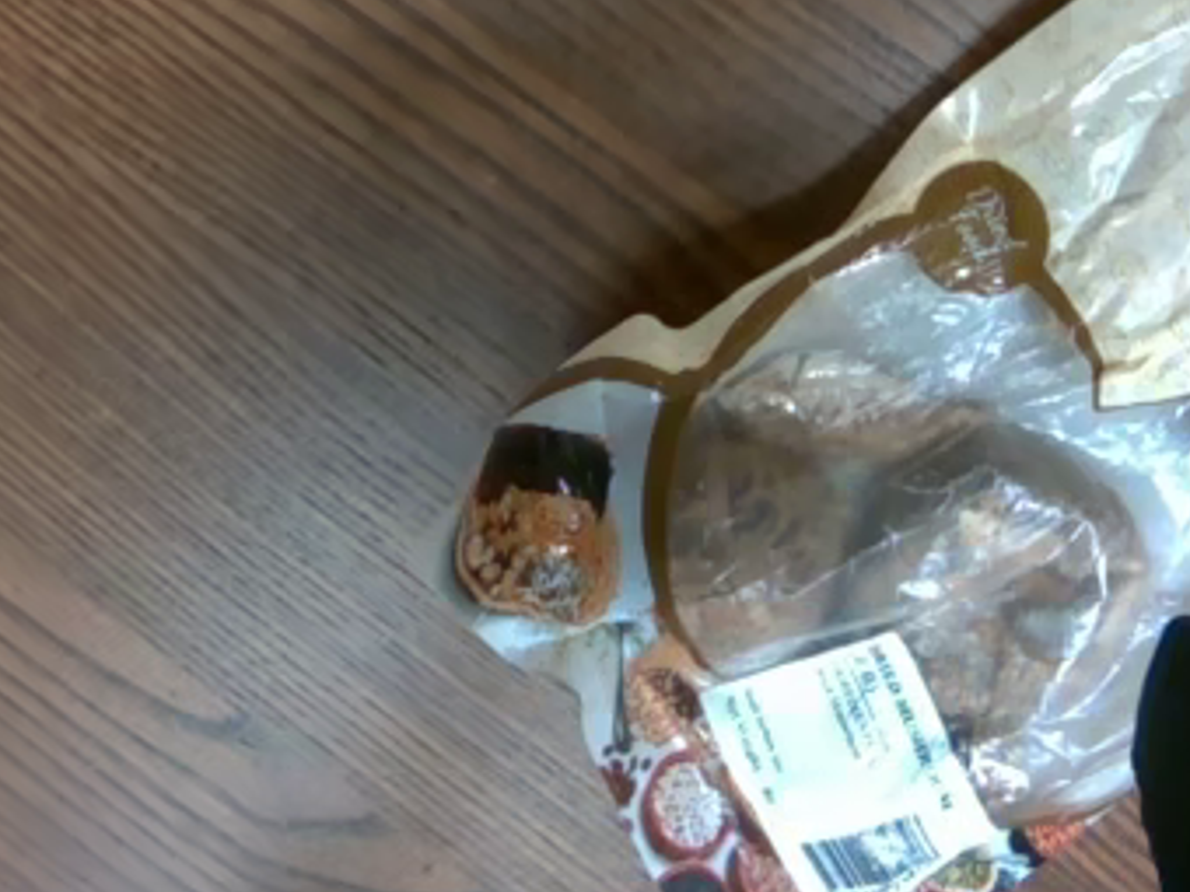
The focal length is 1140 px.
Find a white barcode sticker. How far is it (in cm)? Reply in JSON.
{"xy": [848, 774], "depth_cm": 20.9}
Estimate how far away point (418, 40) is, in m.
0.23
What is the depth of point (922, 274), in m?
0.20
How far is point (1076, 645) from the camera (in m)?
0.20
